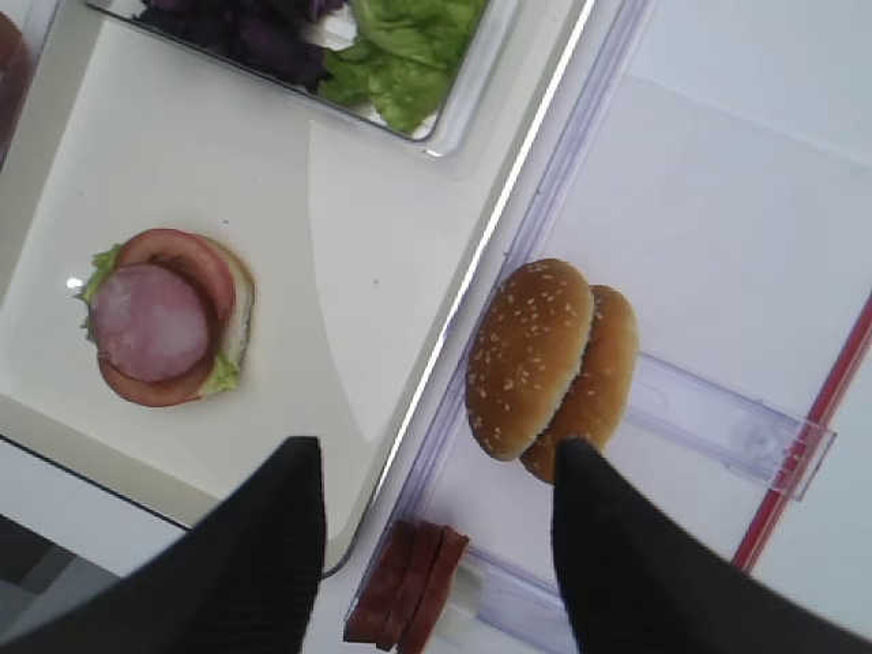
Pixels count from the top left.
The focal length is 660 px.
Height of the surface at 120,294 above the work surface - 0.038 m.
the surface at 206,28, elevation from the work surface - 0.042 m.
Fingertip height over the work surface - 0.230 m.
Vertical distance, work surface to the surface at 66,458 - 0.020 m.
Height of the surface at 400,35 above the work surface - 0.029 m.
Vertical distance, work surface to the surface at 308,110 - 0.000 m.
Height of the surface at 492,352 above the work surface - 0.074 m.
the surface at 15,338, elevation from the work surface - 0.000 m.
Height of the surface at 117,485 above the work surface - 0.021 m.
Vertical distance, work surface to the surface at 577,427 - 0.080 m.
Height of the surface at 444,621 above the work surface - 0.049 m.
